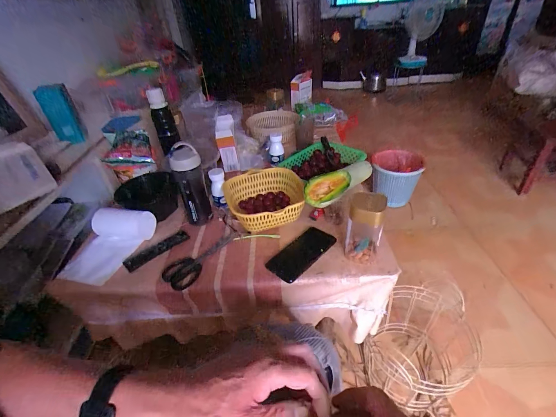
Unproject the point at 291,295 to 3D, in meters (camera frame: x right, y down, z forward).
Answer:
(0.027, 0.178, 0.577)

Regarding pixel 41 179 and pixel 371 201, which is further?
pixel 41 179

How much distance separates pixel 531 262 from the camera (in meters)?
1.045

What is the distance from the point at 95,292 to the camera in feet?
1.933

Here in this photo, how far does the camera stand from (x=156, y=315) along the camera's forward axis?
619 millimetres

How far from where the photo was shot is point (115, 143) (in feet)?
2.745

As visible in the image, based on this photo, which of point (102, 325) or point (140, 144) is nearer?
point (102, 325)

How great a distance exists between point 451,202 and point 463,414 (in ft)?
2.711

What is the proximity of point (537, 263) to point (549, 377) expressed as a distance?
45.8 centimetres

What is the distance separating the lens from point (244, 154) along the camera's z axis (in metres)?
1.038

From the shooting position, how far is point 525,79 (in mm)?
1699

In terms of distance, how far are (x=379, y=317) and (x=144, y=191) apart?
65.2 cm

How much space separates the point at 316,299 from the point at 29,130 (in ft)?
3.483

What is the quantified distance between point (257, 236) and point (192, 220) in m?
0.178

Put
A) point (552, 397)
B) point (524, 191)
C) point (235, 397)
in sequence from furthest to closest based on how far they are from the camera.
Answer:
point (524, 191) > point (552, 397) > point (235, 397)

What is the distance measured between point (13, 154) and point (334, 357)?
0.886 m

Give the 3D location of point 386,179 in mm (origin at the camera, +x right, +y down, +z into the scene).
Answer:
(500, -133, 1301)

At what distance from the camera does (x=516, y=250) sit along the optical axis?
43.06 inches

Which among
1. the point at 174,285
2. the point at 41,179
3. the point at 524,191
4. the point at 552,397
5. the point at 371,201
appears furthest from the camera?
the point at 524,191

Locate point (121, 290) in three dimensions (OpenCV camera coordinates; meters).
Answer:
(-0.320, 0.167, 0.575)

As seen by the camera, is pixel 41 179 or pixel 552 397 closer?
pixel 41 179

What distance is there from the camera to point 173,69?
1.704 m

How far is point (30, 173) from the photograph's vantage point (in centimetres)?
63.7
